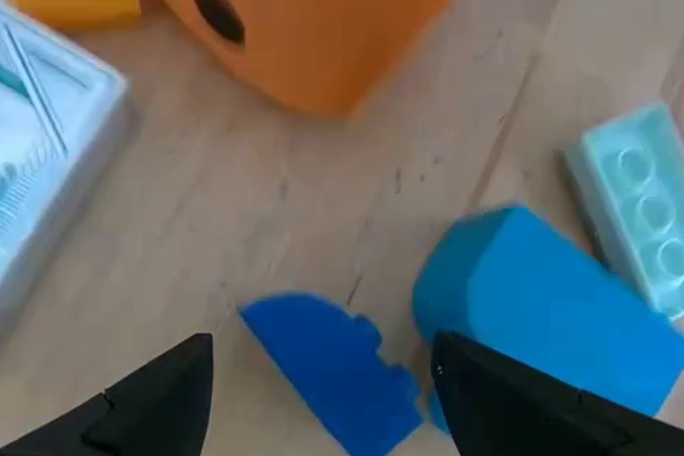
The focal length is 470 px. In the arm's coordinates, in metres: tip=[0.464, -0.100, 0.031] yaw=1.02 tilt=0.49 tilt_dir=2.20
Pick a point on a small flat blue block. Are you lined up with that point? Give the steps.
Small flat blue block: pixel (334, 372)
Spot straight below the gripper: (319, 347)
Offset right in the picture ≈ 0.003 m
Offset up in the picture ≈ -0.006 m
Picture right, in the arm's axes = (cos(yaw), sin(yaw)) = (cos(1.02), sin(1.02)) = (0.523, 0.852)
Picture up, in the arm's axes = (-sin(yaw), cos(yaw)) = (-0.852, 0.523)
Move = offset right × picture right + offset up × picture up = 0.003 × (0.523, 0.852) + (-0.006) × (-0.852, 0.523) = (0.007, -0.001) m
New position = tip + move = (0.464, -0.100) + (0.007, -0.001) = (0.471, -0.101) m
Length of the move = √(0.007² + (-0.001)²) = 0.007 m
Lined up (within 0.02 m)? 0.007 < 0.02, so yes
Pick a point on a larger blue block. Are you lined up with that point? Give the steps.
Larger blue block: pixel (548, 313)
Spot straight below the gripper: (319, 347)
Offset right in the picture ≈ 0.059 m
Offset up in the picture ≈ 0.007 m
Picture right, in the arm's axes = (cos(yaw), sin(yaw)) = (cos(1.02), sin(1.02)) = (0.523, 0.852)
Picture up, in the arm's axes = (-sin(yaw), cos(yaw)) = (-0.852, 0.523)
Move = offset right × picture right + offset up × picture up = 0.059 × (0.523, 0.852) + 0.007 × (-0.852, 0.523) = (0.025, 0.054) m
New position = tip + move = (0.464, -0.100) + (0.025, 0.054) = (0.489, -0.046) m
Length of the move = √(0.025² + 0.054²) = 0.060 m
Lined up (within 0.02 m)? 0.060 ≥ 0.02, so no
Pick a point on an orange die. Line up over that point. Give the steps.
Orange die: pixel (307, 42)
Spot straight below the gripper: (319, 347)
Offset right in the picture ≈ -0.006 m
Offset up in the picture ≈ 0.065 m
Picture right, in the arm's axes = (cos(yaw), sin(yaw)) = (cos(1.02), sin(1.02)) = (0.523, 0.852)
Picture up, in the arm's axes = (-sin(yaw), cos(yaw)) = (-0.852, 0.523)
Move = offset right × picture right + offset up × picture up = -0.006 × (0.523, 0.852) + 0.065 × (-0.852, 0.523) = (-0.059, 0.029) m
New position = tip + move = (0.464, -0.100) + (-0.059, 0.029) = (0.405, -0.071) m
Length of the move = √((-0.059)² + 0.029²) = 0.066 m
Already lined up (within 0.02 m)? 0.066 ≥ 0.02, so no
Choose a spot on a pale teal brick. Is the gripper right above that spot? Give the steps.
Pale teal brick: pixel (647, 207)
Spot straight below the gripper: (319, 347)
Offset right in the picture ≈ 0.111 m
Offset up in the picture ≈ 0.040 m
Picture right, in the arm's axes = (cos(yaw), sin(yaw)) = (cos(1.02), sin(1.02)) = (0.523, 0.852)
Picture up, in the arm's axes = (-sin(yaw), cos(yaw)) = (-0.852, 0.523)
Move = offset right × picture right + offset up × picture up = 0.111 × (0.523, 0.852) + 0.040 × (-0.852, 0.523) = (0.024, 0.115) m
New position = tip + move = (0.464, -0.100) + (0.024, 0.115) = (0.488, 0.015) m
Length of the move = √(0.024² + 0.115²) = 0.117 m
Lined up (within 0.02 m)? 0.117 ≥ 0.02, so no
